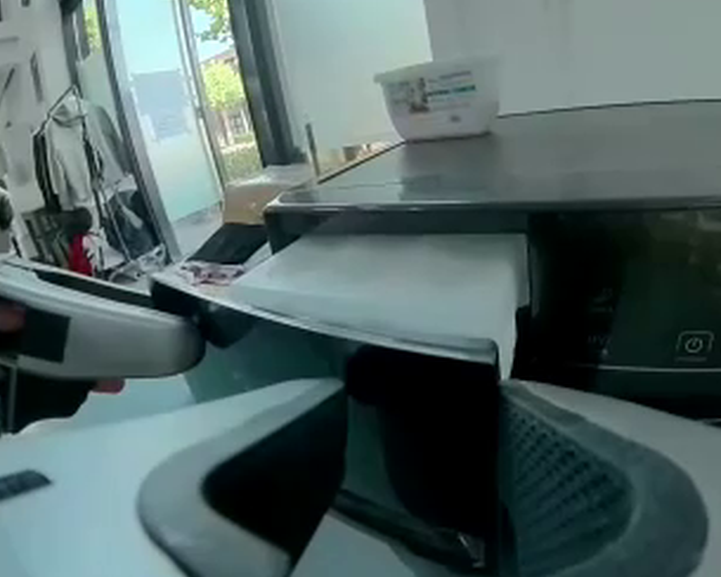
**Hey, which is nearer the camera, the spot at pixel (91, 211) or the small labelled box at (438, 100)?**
Should be the small labelled box at (438, 100).

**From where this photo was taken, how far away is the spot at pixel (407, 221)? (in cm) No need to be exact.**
Approximately 17 cm.

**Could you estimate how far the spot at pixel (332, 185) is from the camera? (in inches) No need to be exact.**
Close to 9 in.

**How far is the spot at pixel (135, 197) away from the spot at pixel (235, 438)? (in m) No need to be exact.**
That's roughly 3.03 m.

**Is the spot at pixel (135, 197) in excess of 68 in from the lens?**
Yes

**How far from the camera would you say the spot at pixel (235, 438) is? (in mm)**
The spot at pixel (235, 438) sits about 75 mm away.

